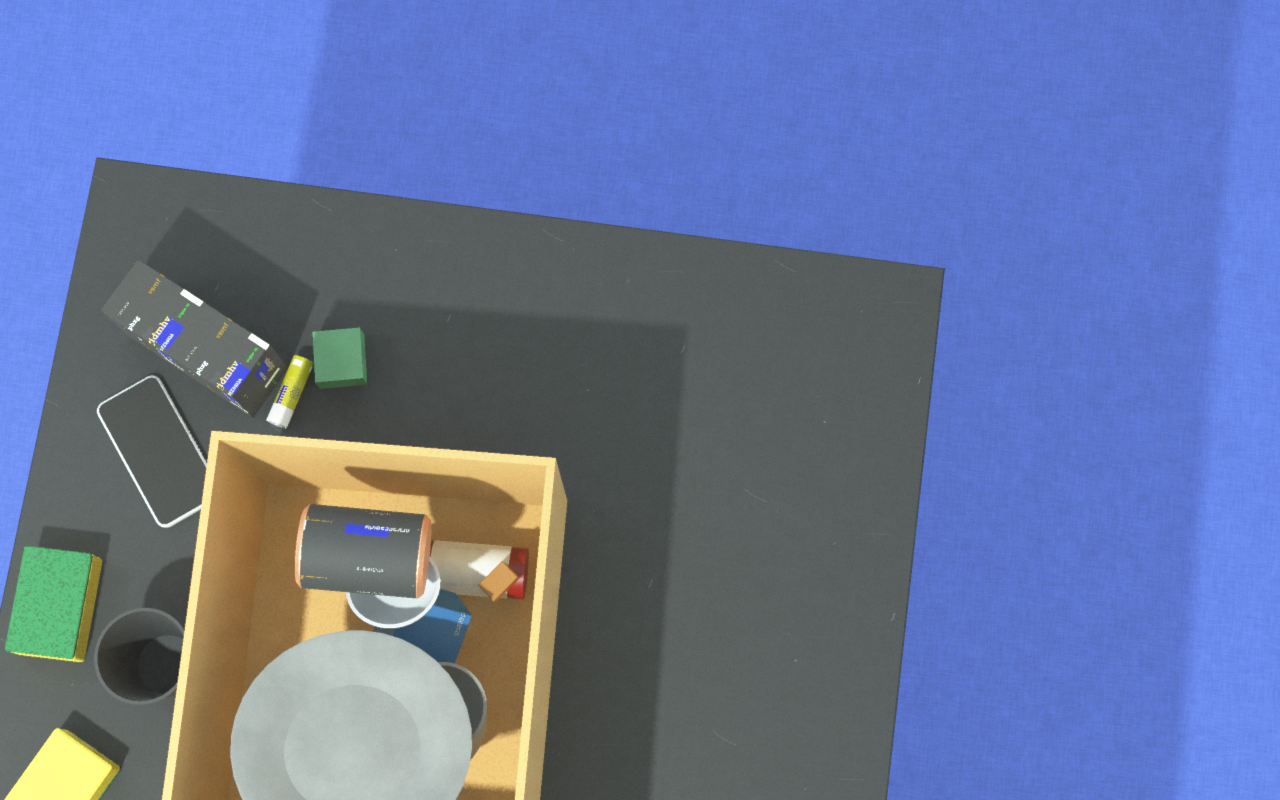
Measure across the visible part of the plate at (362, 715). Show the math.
Actual span ~ 19.7 cm
Edge pixels: (236, 715), (467, 715)
Apparent span = 467 - 236 = 231 px
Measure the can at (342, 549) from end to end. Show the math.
Actual span ~ 11.4 cm
Edge pixels: (296, 545), (429, 557)
Apparent span = sqrt((429 - 296)**2 + (557 - 545)**2) = 134 px
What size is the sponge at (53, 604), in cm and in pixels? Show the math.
Actual span ~ 10.2 cm
Edge pixels: (44, 657), (63, 550)
Apparent span = sqrt((63 - 44)**2 + (657 - 550)**2) = 109 px
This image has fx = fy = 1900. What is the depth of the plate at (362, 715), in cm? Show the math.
Distance from the camera = focal length * actual span / apparent span = 1900 * 19.7 / 231 = 162.0 cm
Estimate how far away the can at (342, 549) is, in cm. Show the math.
Distance from the camera = focal length * actual span / apparent span = 1900 * 11.4 / 134 = 161.6 cm
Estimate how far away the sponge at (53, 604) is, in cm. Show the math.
Distance from the camera = focal length * actual span / apparent span = 1900 * 10.2 / 109 = 177.8 cm
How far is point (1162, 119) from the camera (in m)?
2.821
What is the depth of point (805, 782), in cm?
179.9
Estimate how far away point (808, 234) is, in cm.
278.7
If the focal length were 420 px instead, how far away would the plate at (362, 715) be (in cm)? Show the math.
Distance from the camera = focal length * actual span / apparent span = 420 * 19.7 / 231 = 35.8 cm
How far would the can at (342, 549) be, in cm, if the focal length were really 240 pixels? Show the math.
Distance from the camera = focal length * actual span / apparent span = 240 * 11.4 / 134 = 20.4 cm
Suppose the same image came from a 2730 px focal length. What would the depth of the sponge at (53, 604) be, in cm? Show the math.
Distance from the camera = focal length * actual span / apparent span = 2730 * 10.2 / 109 = 255.5 cm
